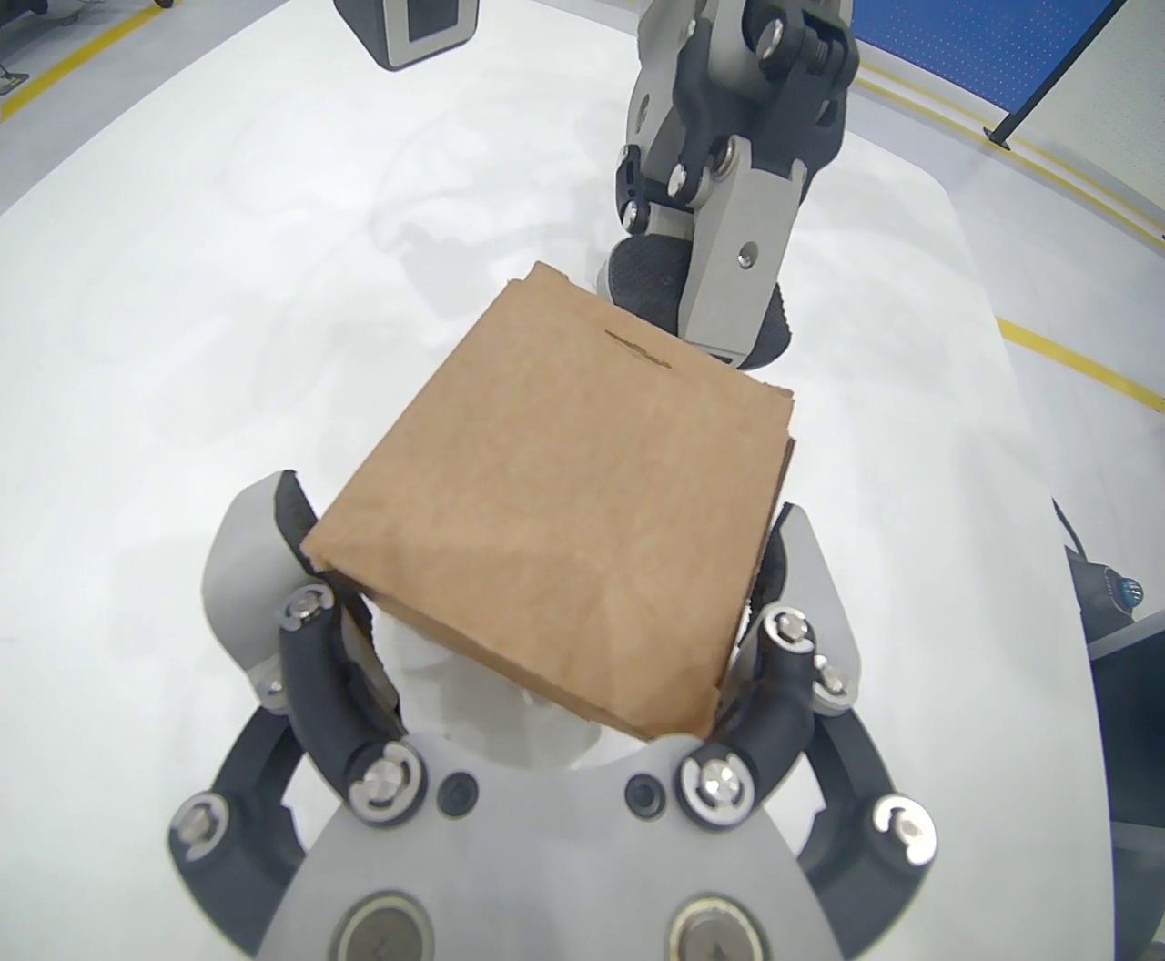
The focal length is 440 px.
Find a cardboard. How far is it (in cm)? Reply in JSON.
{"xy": [564, 511], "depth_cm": 8.8}
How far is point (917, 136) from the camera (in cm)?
188.4
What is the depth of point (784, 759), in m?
0.06
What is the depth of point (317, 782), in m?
0.12
